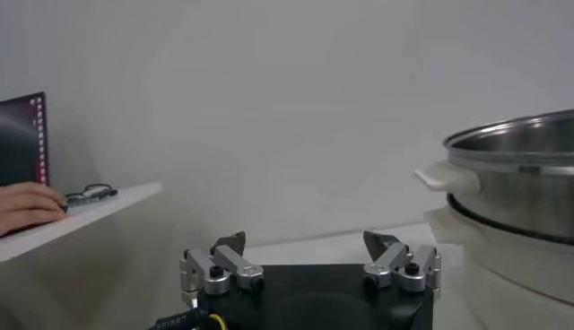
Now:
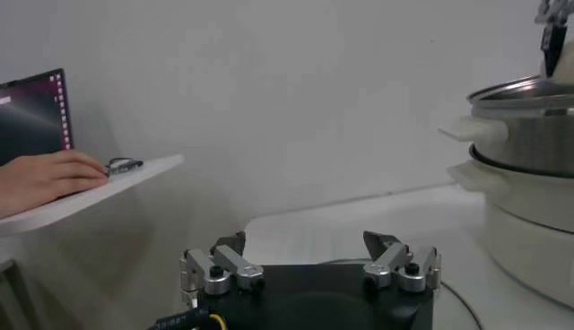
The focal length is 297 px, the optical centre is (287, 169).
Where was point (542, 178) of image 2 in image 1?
[515, 237]
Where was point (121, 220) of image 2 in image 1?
[98, 246]
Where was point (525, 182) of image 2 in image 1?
[499, 238]
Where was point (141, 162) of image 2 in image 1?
[114, 192]
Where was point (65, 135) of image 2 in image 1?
[41, 160]
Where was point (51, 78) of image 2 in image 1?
[32, 101]
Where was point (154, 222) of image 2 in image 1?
[132, 250]
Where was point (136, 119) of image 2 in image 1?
[118, 144]
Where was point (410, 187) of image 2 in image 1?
[395, 222]
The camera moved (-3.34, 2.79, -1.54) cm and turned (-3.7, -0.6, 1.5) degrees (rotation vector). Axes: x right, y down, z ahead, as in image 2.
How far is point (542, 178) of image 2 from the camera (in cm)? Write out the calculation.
In image 1: (515, 237)
Lens distortion: small
With the camera's turn undone = (515, 237) rotated by (3.7, 0.6, -1.5) degrees = (519, 212)
Disparity in y = 212 - 178 = 34 px
Pixels from centre = 212 - 169 = 43 px
Depth = (focal length × move down - pixels from centre × move ahead) / disparity = (297 × 2.79 - 43 × (-1.54)) / 34 = (828.63 - (-66.22)) / 34 = 894.85 / 34 = 26.3 cm
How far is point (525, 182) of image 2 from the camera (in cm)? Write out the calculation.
In image 1: (499, 238)
Lens distortion: small
With the camera's turn undone = (499, 238) rotated by (3.7, 0.6, -1.5) degrees = (503, 213)
Disparity in y = 213 - 182 = 31 px
Pixels from centre = 213 - 169 = 44 px
Depth = (focal length × move down - pixels from centre × move ahead) / disparity = (297 × 2.79 - 44 × (-1.54)) / 31 = (828.63 - (-67.76)) / 31 = 896.39 / 31 = 28.9 cm
